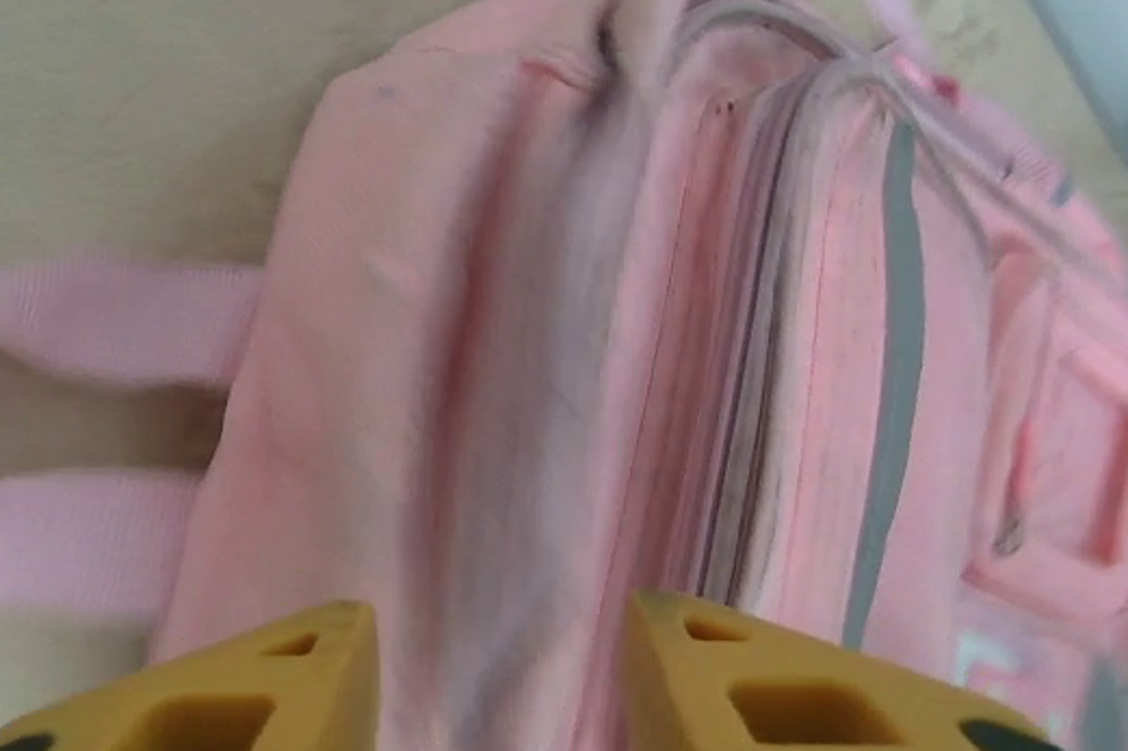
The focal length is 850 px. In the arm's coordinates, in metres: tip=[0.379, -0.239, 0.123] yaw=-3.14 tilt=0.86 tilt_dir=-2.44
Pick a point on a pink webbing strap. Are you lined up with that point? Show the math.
Pink webbing strap: at (70, 539)
Spot straight below the gripper: (215, 533)
Gap right in the picture ≈ -0.016 m
Gap up in the picture ≈ -0.003 m
Picture right, in the arm's axes = (cos(yaw), sin(yaw)) = (cos(-3.14), sin(-3.14)) = (-1.000, -0.002)
Picture up, in the arm's axes = (-sin(yaw), cos(yaw)) = (0.002, -1.000)
Move = gap right × picture right + gap up × picture up = -0.016 × (-1.000, -0.002) + (-0.003) × (0.002, -1.000) = (0.016, 0.003) m
Target = tip + move = (0.379, -0.239) + (0.016, 0.003) = (0.395, -0.236) m
Distance to move = √(0.016² + 0.003²) = 0.016 m
Lined up (within 0.02 m)? 0.016 < 0.02, so yes
